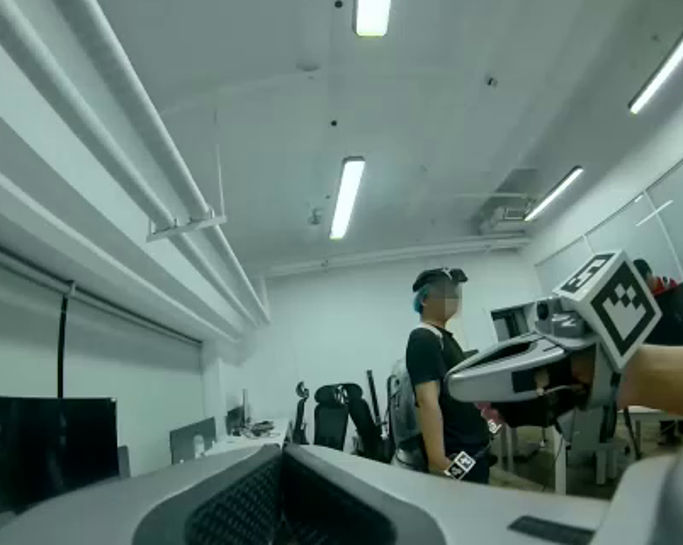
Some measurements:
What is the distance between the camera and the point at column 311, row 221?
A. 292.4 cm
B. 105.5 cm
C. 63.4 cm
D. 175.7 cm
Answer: A
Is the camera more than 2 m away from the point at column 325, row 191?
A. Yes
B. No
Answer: A
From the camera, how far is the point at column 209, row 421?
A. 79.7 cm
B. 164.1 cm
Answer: B
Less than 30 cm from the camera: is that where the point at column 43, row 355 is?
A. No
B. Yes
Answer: A
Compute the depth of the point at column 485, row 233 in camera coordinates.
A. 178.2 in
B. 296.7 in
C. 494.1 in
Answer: A
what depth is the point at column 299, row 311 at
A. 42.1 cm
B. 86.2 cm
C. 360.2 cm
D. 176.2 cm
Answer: C
